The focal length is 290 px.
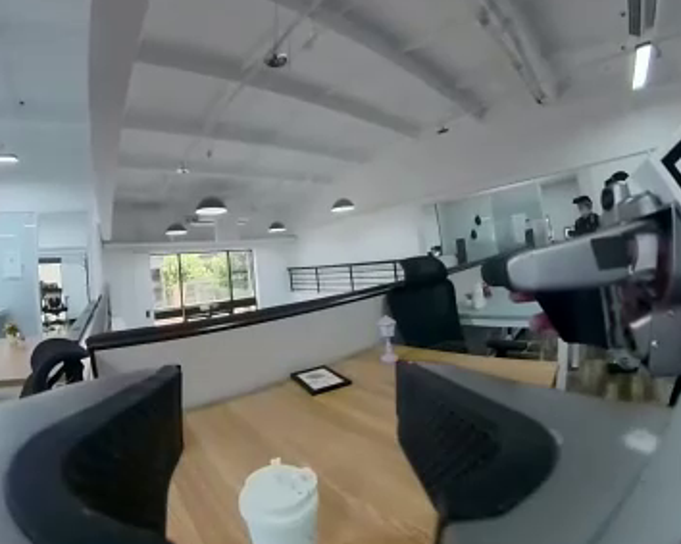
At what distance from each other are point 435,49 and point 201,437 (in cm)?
441.5

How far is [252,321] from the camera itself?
1.031m

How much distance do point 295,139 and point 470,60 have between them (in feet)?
11.184

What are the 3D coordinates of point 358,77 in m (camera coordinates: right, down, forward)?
(0.338, -2.786, 3.656)

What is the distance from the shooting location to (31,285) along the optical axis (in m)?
3.091

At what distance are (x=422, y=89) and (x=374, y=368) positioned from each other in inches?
182.98

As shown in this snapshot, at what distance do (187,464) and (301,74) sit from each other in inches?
164.94

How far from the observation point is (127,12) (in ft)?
1.995

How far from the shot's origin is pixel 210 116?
3.921 metres

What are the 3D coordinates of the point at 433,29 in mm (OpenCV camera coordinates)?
(1203, -2776, 2691)

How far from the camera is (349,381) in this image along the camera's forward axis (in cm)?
102.2

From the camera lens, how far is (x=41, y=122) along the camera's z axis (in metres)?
2.602

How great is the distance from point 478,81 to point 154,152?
587.6 centimetres

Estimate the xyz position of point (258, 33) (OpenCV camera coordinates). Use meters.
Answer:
(-0.830, -2.610, 2.456)

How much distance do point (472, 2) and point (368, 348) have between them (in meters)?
3.240

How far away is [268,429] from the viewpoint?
29.44 inches

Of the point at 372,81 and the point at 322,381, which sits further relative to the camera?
the point at 372,81

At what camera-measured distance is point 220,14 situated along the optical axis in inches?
80.29

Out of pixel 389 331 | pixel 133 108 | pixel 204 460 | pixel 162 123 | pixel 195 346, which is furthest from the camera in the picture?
pixel 162 123

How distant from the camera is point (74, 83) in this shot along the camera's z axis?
222.7 centimetres

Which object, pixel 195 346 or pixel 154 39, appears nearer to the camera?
pixel 195 346

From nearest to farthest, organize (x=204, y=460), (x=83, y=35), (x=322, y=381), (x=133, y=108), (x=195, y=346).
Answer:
(x=204, y=460) < (x=195, y=346) < (x=322, y=381) < (x=83, y=35) < (x=133, y=108)

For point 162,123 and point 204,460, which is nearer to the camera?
point 204,460
